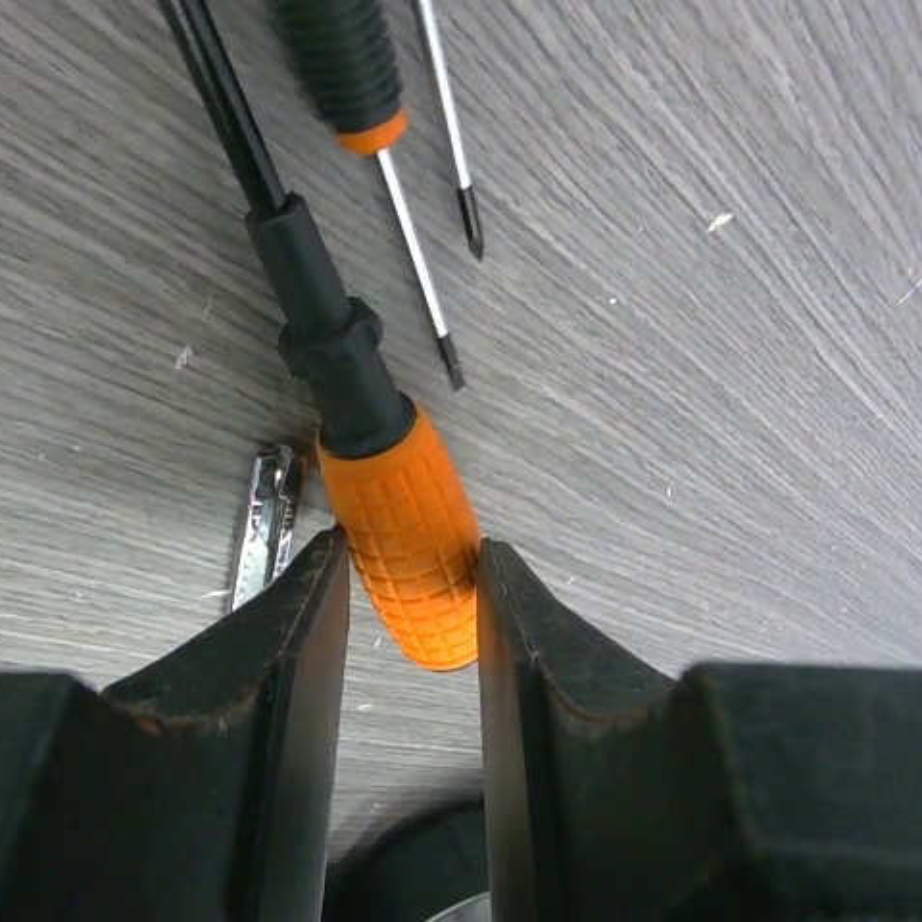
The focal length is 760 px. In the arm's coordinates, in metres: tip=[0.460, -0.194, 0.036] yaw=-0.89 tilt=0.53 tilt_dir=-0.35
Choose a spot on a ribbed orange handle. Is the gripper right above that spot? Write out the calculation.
Ribbed orange handle: at (402, 508)
Spot straight below the gripper: (406, 550)
Error right in the image ≈ -0.004 m
Error up in the image ≈ 0.016 m
Image right, in the arm's axes = (cos(yaw), sin(yaw)) = (cos(-0.89), sin(-0.89)) = (0.629, -0.777)
Image up, in the arm's axes = (-sin(yaw), cos(yaw)) = (0.777, 0.629)
Move = error right × image right + error up × image up = -0.004 × (0.629, -0.777) + 0.016 × (0.777, 0.629) = (0.010, 0.013) m
Target = tip + move = (0.460, -0.194) + (0.010, 0.013) = (0.470, -0.181) m
Distance to move = √(0.010² + 0.013²) = 0.016 m
Lined up (within 0.02 m)? 0.016 < 0.02, so yes
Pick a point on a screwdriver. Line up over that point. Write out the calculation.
Screwdriver: at (337, 39)
Spot straight below the gripper: (406, 550)
Error right in the image ≈ -0.007 m
Error up in the image ≈ 0.088 m
Image right, in the arm's axes = (cos(yaw), sin(yaw)) = (cos(-0.89), sin(-0.89)) = (0.629, -0.777)
Image up, in the arm's axes = (-sin(yaw), cos(yaw)) = (0.777, 0.629)
Move = error right × image right + error up × image up = -0.007 × (0.629, -0.777) + 0.088 × (0.777, 0.629) = (0.064, 0.061) m
Target = tip + move = (0.460, -0.194) + (0.064, 0.061) = (0.524, -0.133) m
Distance to move = √(0.064² + 0.061²) = 0.088 m
Lined up before moving (within 0.02 m)? 0.088 ≥ 0.02, so no
